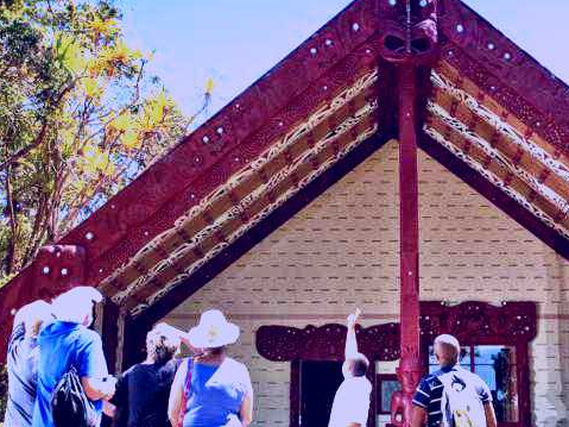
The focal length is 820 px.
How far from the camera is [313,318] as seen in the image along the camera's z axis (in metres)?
15.8

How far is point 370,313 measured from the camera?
15.7 m

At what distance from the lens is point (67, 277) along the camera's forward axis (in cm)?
1056

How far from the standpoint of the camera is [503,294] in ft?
50.6

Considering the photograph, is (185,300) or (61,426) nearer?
(61,426)

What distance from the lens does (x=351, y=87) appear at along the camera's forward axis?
1246cm

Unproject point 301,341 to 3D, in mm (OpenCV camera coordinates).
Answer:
(327, 2464, 15640)

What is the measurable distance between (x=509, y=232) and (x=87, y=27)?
10.8m

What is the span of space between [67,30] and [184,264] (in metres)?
6.22

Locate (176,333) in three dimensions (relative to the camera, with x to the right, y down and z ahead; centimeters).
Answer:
(-70, 79, 541)

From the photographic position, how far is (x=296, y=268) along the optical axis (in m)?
16.0

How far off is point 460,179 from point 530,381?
4.16 metres

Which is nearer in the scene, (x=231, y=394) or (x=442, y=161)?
(x=231, y=394)

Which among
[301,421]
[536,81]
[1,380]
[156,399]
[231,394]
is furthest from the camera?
[1,380]

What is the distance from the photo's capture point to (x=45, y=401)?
4639 millimetres

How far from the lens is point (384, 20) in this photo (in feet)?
36.1

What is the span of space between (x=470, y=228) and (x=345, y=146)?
9.75ft

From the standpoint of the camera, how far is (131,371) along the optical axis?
5.62 metres

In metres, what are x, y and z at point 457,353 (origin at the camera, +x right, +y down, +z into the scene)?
(1.10, 0.89, 5.10)

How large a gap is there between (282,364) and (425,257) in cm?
348

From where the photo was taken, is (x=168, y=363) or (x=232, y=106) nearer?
(x=168, y=363)

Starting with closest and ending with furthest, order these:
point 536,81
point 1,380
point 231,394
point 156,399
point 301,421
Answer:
1. point 231,394
2. point 156,399
3. point 536,81
4. point 301,421
5. point 1,380

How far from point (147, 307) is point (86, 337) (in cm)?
1111
